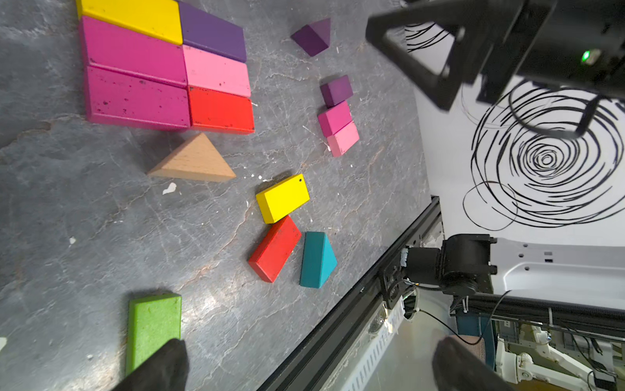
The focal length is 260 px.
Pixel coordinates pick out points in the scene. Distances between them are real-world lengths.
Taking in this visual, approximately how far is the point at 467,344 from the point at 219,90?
2.491 feet

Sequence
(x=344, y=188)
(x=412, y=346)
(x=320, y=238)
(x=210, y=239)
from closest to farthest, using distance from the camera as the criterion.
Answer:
(x=210, y=239) < (x=320, y=238) < (x=344, y=188) < (x=412, y=346)

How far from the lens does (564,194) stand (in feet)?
1.94

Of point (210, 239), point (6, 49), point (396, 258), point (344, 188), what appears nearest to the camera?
point (6, 49)

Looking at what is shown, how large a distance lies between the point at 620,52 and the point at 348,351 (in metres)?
0.36

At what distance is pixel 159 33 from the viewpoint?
0.625 ft

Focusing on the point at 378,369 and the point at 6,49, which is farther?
the point at 378,369

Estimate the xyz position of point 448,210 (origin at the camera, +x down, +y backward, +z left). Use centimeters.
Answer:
(4.1, -74.2, -38.0)

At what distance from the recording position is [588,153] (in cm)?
55.4

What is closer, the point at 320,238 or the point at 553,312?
the point at 320,238

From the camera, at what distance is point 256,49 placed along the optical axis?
28.0 cm

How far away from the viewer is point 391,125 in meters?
0.54

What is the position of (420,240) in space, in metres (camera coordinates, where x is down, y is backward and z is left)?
(0.092, -0.581, -0.237)

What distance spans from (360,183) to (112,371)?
351mm

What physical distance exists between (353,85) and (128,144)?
34.4 centimetres

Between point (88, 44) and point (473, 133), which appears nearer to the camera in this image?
point (88, 44)

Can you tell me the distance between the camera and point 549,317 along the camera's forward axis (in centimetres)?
63.2

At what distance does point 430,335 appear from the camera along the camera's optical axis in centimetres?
60.0

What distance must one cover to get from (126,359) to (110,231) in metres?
0.08

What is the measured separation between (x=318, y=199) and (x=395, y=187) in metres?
0.25

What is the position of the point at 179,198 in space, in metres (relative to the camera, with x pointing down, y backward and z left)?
(0.002, -0.205, 0.104)

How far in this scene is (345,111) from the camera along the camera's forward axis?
37.8 cm

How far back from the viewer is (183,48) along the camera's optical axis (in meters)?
0.20
